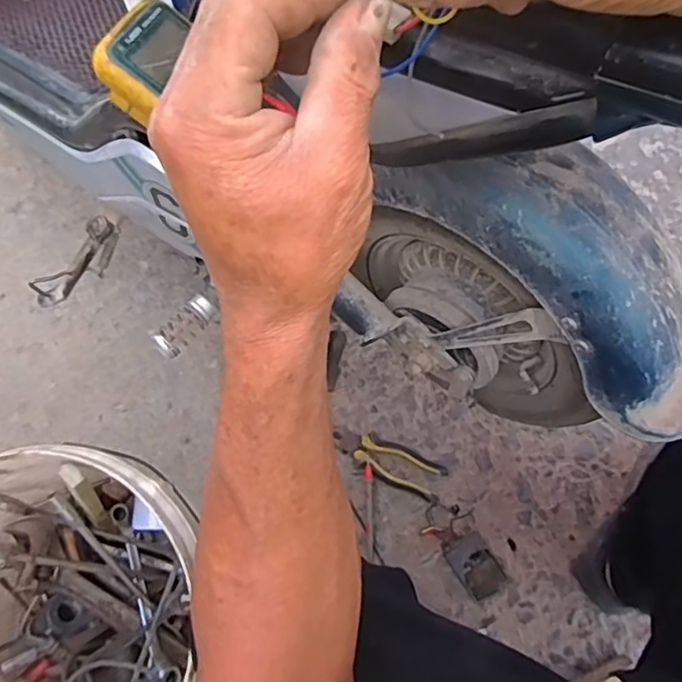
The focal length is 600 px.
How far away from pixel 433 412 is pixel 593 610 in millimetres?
349

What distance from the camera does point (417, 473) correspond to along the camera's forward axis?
90.1 centimetres

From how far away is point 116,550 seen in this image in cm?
75.7

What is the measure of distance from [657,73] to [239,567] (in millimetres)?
274

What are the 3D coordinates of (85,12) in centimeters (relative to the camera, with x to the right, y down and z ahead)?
(-29.3, -37.8, 67.4)

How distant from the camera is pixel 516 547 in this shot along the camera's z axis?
2.873ft

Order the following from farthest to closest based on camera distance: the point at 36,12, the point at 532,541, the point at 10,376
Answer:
the point at 10,376
the point at 532,541
the point at 36,12

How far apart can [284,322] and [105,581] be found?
0.65 meters

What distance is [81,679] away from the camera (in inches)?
25.74

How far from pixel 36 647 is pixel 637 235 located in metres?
0.75

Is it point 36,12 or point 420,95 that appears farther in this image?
point 36,12

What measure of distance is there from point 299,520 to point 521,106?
0.22 meters

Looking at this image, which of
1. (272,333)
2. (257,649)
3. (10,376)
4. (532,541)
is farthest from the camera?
(10,376)

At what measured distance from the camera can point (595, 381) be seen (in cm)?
48.2

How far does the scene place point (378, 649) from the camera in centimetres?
42.5

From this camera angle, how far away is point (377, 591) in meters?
0.44

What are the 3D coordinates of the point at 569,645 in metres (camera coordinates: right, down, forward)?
(0.314, 0.416, 0.841)

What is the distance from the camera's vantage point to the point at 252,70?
0.598ft

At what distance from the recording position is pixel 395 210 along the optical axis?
50.0cm

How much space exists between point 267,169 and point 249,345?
0.07 m

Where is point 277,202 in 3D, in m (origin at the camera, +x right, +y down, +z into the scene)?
(-0.020, -0.045, 0.192)

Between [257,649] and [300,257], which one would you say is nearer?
[300,257]

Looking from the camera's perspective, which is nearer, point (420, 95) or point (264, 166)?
point (264, 166)
